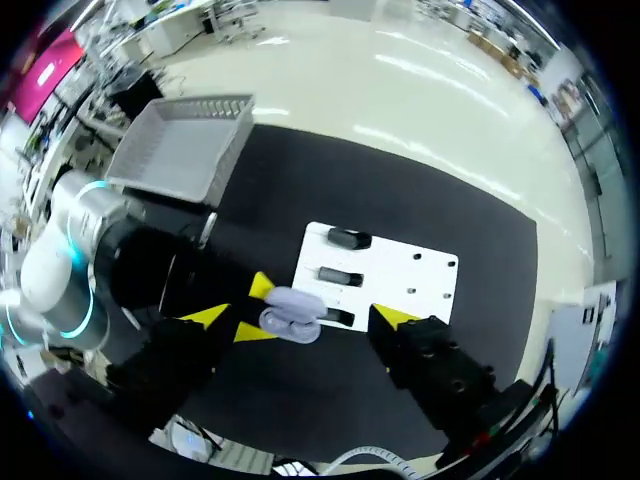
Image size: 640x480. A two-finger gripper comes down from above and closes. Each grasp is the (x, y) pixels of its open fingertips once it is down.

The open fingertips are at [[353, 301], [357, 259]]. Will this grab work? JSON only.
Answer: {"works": true}

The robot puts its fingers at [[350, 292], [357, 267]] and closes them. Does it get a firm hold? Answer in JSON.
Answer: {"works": true}

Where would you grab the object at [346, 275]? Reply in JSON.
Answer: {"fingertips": [[328, 252], [346, 300]]}

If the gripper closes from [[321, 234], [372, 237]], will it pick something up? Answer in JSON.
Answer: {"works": true}

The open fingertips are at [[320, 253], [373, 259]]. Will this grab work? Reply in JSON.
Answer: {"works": false, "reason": "slips"}

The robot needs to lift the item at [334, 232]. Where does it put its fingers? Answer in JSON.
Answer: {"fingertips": [[344, 255], [349, 228]]}

